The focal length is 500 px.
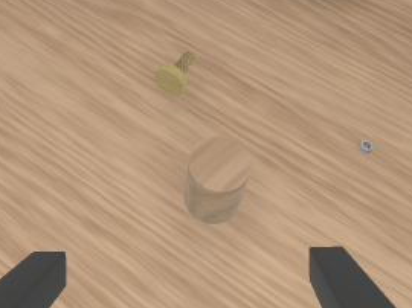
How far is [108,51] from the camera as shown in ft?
1.451

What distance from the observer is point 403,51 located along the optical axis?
18.73 inches

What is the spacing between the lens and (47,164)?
380 mm

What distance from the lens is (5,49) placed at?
1.420 feet

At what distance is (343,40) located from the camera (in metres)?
0.476

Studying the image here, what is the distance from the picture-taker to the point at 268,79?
0.441 meters
